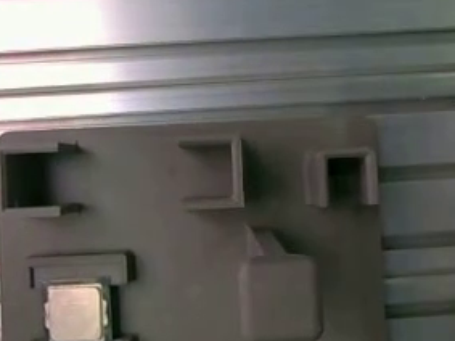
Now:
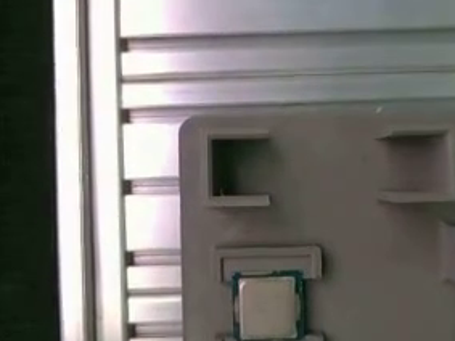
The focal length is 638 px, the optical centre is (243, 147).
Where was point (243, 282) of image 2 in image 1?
[52, 289]
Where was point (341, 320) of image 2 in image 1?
[153, 324]
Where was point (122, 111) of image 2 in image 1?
out of view
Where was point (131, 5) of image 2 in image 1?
out of view
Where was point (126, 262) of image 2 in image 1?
out of view
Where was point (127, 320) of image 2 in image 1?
out of view
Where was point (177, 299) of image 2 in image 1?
out of view
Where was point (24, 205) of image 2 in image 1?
out of view
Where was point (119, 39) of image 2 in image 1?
out of view
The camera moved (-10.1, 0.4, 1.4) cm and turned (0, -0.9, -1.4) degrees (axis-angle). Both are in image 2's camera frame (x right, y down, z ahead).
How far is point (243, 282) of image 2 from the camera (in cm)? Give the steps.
Same point in image 1: (52, 289)
Lens distortion: small
Corrected for the turn = (52, 289) rotated by (0, 0.9, 1.4) degrees = (59, 284)
Parallax in x = 59 - 243 = -184 px
Pixels from centre = 59 - 243 = -184 px
Depth = (focal length × move right - pixels from centre × move ahead) / parallax = (638 × (-10.1) - (-184) × 1.4) / (-184) = (-6443.8 - (-257.6)) / (-184) = -6186.2 / (-184) = 33.6 cm
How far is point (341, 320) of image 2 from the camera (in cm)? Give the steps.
Same point in image 1: (153, 324)
Lens distortion: small
Corrected for the turn = (153, 324) rotated by (0, 0.9, 1.4) degrees = (159, 321)
Parallax in x = 159 - 341 = -182 px
Pixels from centre = 159 - 243 = -84 px
Depth = (focal length × move right - pixels from centre × move ahead) / parallax = (638 × (-10.1) - (-84) × 1.4) / (-182) = (-6443.8 - (-117.6)) / (-182) = -6326.2 / (-182) = 34.8 cm
